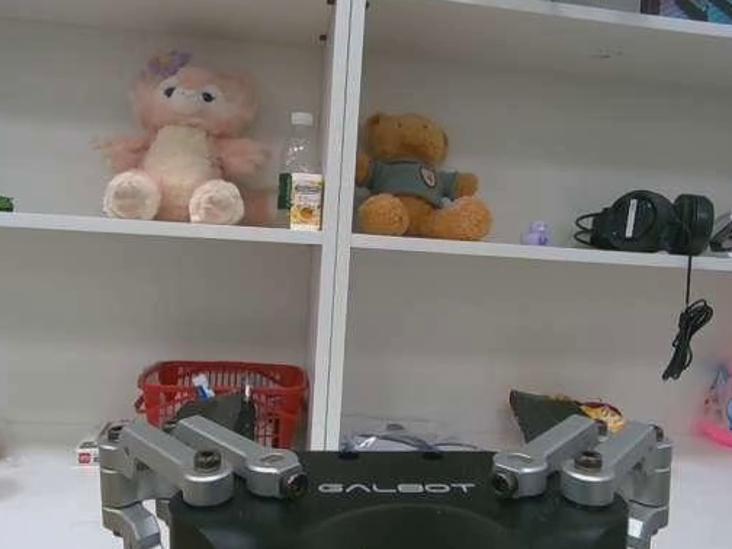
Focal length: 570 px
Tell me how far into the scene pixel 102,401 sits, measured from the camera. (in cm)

Roughly 95.0 cm from the viewpoint.

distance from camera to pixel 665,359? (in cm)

Depth: 110.8 cm.

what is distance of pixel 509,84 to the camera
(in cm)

I'd say 103.2 cm.

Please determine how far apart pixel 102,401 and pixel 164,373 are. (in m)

Around 0.127 m.

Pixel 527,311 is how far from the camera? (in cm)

That's 106.1 cm.

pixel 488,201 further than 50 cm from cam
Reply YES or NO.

YES

